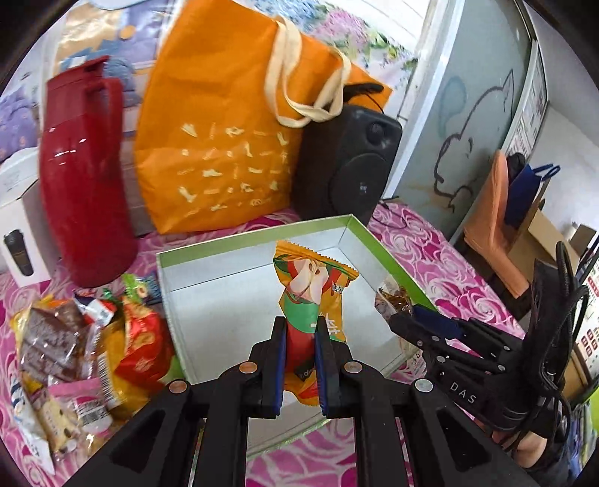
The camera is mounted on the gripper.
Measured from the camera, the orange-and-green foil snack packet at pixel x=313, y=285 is 12 cm away.
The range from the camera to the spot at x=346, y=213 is 36 cm.
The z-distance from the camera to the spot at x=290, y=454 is 17 cm.
